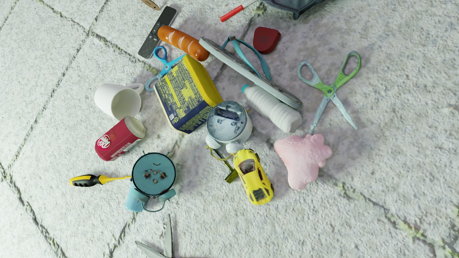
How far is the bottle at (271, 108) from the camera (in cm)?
62.4
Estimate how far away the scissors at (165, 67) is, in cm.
79.9
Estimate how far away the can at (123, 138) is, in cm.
76.8
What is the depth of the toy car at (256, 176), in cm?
59.7
